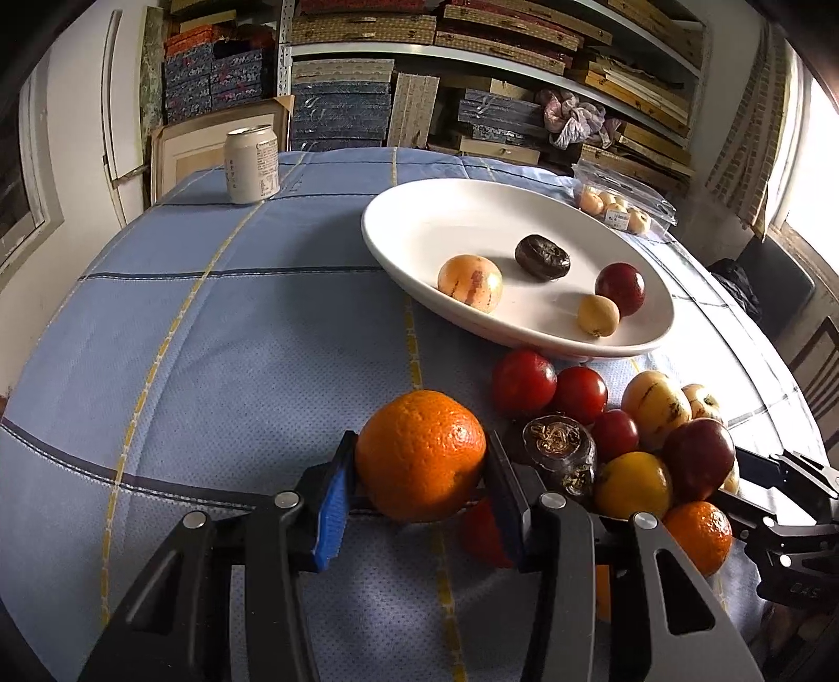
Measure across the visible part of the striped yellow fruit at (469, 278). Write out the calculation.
Actual size ~ 3.7 cm
Opposite edges: (442, 266), (502, 293)
Size in the image = sqrt((502 - 442)**2 + (293 - 266)**2) = 66 px
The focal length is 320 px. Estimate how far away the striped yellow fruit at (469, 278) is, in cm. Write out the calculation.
Distance from the camera = focal length * actual size / size in the image = 320 * 3.7 / 66 = 17.9 cm
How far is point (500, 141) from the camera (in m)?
1.08
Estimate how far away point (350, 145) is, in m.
1.07
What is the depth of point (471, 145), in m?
1.08
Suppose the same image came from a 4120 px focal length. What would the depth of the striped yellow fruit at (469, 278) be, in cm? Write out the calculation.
Distance from the camera = focal length * actual size / size in the image = 4120 * 3.7 / 66 = 231.0 cm
